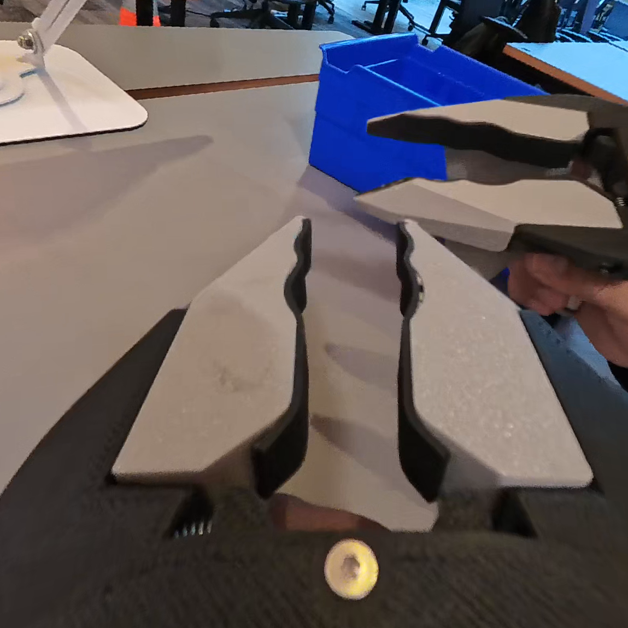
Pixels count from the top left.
**Question:** For the spot at column 622, row 356 and the spot at column 482, row 347, whose distance to the camera is larger?
**Answer:** the spot at column 622, row 356

**Question:** Tell me how far into the scene the grey table at column 1, row 307 sits, measured from the camera.
**Answer:** 22.6 centimetres

**Question:** How far is the spot at column 475, row 294 from where the picture was taken?
**Answer:** 9.6 centimetres

